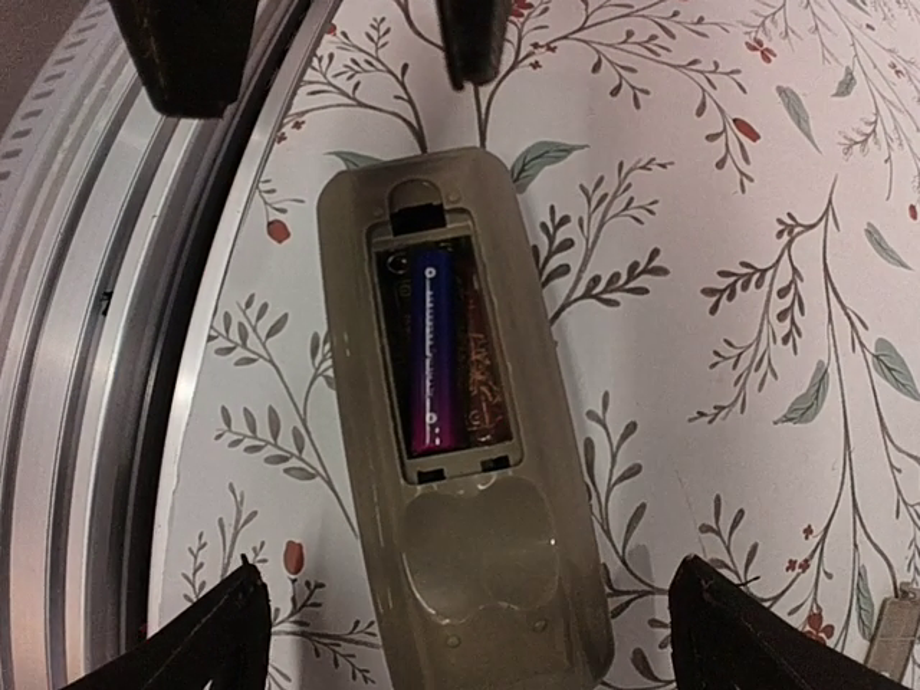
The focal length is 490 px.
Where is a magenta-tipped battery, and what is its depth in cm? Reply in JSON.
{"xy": [433, 351], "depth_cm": 10.0}
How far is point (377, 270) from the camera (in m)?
0.10
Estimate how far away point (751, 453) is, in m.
0.11
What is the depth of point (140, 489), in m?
0.12
